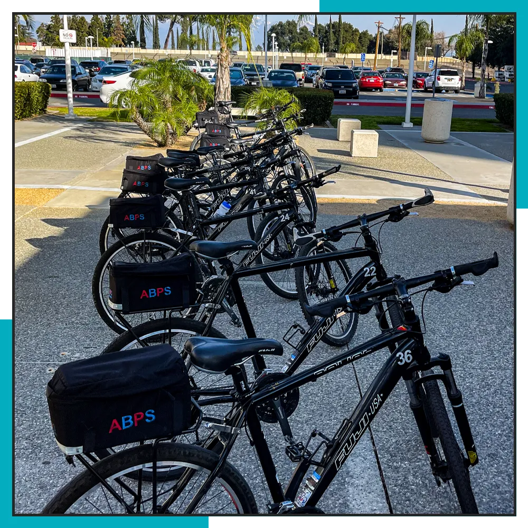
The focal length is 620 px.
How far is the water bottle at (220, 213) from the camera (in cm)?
526.2
